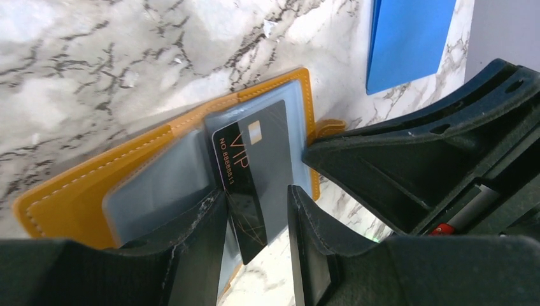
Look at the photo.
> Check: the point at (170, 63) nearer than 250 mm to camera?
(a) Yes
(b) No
(a) Yes
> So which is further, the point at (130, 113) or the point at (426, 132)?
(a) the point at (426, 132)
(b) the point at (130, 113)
(a) the point at (426, 132)
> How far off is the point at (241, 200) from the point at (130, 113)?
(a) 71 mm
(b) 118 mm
(a) 71 mm
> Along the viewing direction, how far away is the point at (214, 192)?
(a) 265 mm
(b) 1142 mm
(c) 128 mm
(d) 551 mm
(c) 128 mm
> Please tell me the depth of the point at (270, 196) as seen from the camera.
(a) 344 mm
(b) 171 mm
(b) 171 mm
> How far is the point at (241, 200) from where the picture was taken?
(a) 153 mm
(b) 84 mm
(a) 153 mm
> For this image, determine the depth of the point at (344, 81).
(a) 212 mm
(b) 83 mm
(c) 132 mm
(a) 212 mm
